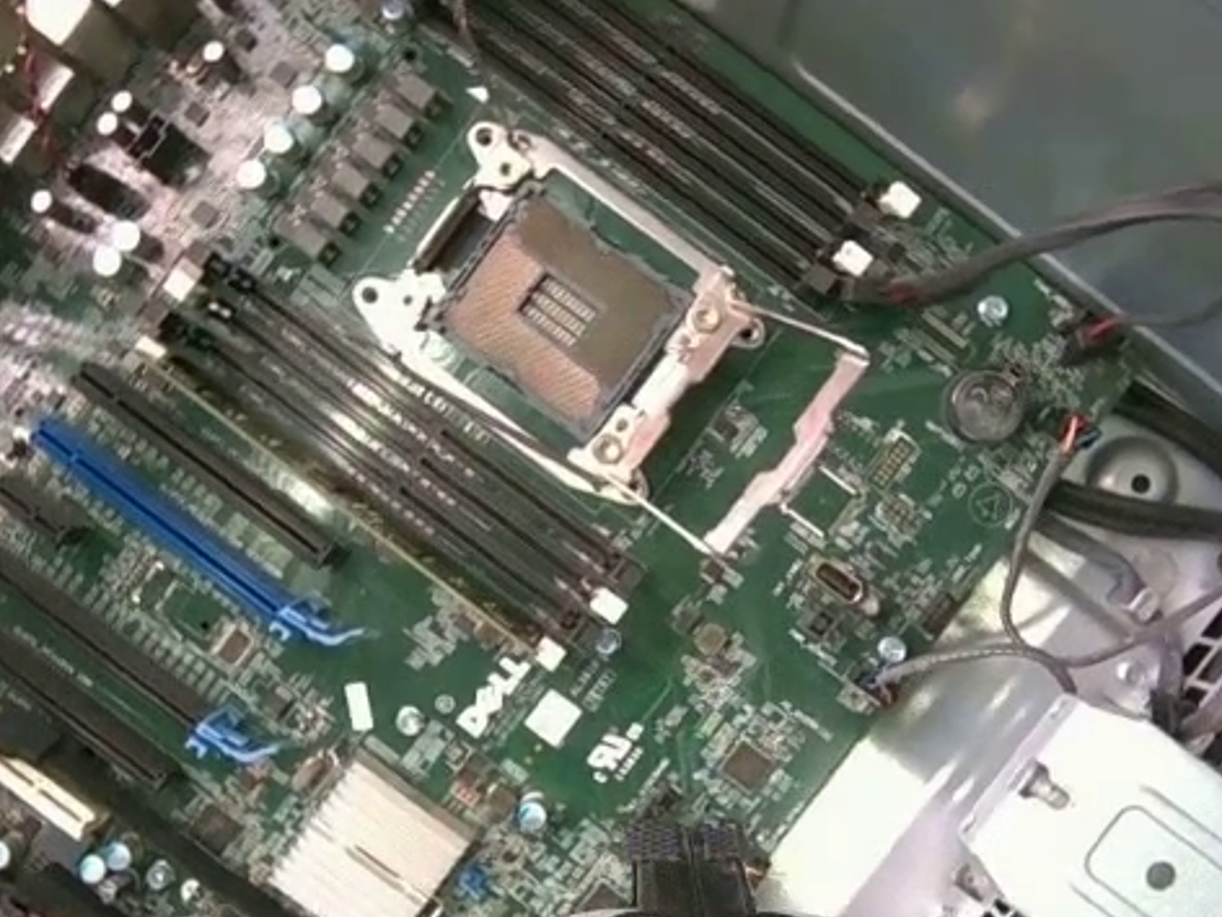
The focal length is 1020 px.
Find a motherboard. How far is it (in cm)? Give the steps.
Location: (415, 490)
Edges: (124, 910), (741, 55)
Size in pixels = sqrt((741 - 124)^2 + (910 - 55)^2) = 1054 px
True size ≈ 30.7 cm
Distance from the camera = focal length * true size / size in pixels = 1020 * 30.7 / 1054 = 29.7 cm
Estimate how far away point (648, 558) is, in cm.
29.5
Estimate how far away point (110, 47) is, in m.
0.28
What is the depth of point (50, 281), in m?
0.30
